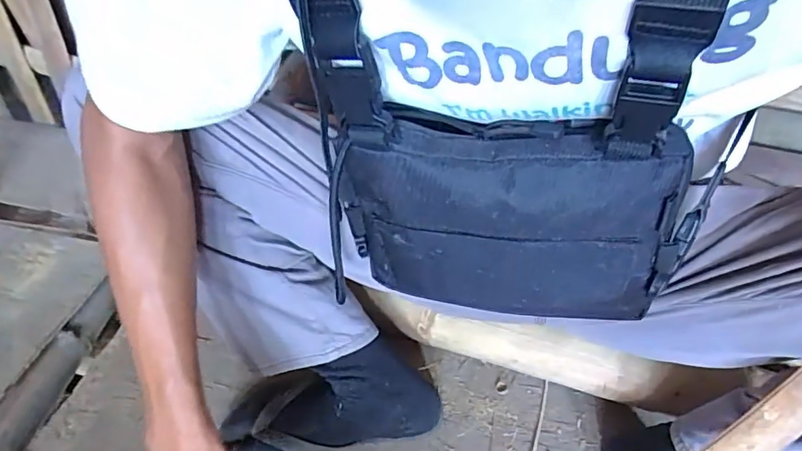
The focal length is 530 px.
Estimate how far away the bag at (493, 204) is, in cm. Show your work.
Opposite edges: (337, 197), (677, 211)
Real size ≈ 24.7 cm
Size in the image = √((677 - 337)² + (211 - 197)²) = 340 px
Depth = focal length × real size / size in the image = 530 × 24.7 / 340 = 38.5 cm
